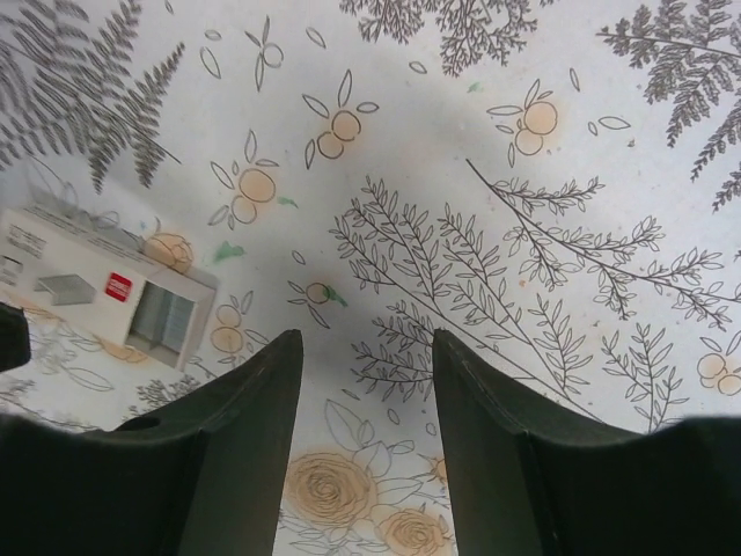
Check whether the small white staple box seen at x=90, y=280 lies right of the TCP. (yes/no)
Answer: no
